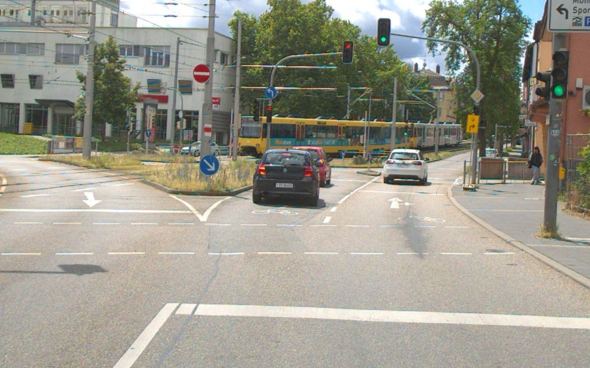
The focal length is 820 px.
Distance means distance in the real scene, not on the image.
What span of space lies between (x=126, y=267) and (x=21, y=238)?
321 centimetres

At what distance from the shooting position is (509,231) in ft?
50.7

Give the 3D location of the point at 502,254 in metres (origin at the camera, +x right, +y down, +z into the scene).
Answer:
(3.14, 1.02, 12.37)

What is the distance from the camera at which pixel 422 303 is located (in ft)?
27.5

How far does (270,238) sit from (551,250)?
447 centimetres

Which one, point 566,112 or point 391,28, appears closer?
point 566,112

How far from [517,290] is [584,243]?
16.9 feet

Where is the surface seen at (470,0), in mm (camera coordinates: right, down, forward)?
(12764, -12737, 59013)

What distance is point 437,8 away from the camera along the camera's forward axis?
58.0 meters

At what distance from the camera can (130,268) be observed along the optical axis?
33.4 feet

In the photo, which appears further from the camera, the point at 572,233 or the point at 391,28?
the point at 391,28

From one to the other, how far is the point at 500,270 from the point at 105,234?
6537 mm

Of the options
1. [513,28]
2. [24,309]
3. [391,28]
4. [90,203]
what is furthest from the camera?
[513,28]

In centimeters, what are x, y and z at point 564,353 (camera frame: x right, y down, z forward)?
(210, 126, 641)

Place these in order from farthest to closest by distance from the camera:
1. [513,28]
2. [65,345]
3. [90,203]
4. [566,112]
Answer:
[513,28], [566,112], [90,203], [65,345]

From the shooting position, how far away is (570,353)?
6.40 meters

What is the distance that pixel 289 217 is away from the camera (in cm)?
1749

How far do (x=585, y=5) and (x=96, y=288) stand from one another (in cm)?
999

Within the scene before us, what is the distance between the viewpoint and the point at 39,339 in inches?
257

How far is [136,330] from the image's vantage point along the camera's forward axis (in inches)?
269

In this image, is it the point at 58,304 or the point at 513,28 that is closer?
the point at 58,304

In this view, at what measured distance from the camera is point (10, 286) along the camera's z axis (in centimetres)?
886

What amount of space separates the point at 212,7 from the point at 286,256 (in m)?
16.5
